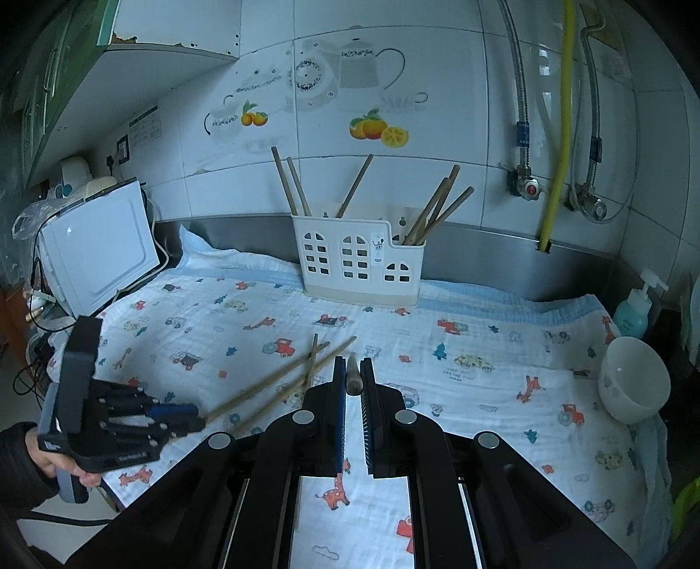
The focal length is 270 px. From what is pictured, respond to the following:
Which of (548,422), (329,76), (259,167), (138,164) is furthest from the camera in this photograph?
(138,164)

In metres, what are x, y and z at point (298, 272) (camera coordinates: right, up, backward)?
(-0.096, 0.049, -0.504)

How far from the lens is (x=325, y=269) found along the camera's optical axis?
16.21 inches

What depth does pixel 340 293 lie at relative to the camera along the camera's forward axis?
0.427 m

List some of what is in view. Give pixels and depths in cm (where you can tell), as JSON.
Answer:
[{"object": "white appliance", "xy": [101, 254]}, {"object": "white bowl", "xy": [634, 381]}, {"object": "blue soap bottle", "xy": [631, 310]}, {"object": "white holder", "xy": [359, 262], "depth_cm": 38.4}, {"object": "chopsticks", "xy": [267, 382], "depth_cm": 29.5}]

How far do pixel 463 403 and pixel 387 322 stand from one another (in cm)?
16.5

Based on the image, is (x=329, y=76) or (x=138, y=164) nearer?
(x=329, y=76)

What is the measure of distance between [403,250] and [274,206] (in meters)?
0.296

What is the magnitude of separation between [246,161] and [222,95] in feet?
0.558

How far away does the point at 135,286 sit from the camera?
1.732 feet

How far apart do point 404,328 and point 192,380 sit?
0.296 metres

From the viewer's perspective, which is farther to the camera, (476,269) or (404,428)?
(476,269)

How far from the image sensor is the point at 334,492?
18.7 cm

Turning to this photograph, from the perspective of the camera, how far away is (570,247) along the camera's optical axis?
353mm

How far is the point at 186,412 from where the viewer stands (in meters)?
0.225

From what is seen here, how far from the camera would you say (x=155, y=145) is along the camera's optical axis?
49.3 centimetres

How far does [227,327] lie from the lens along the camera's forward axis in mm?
384

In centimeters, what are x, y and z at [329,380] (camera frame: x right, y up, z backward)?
(-2.3, -9.4, -29.9)
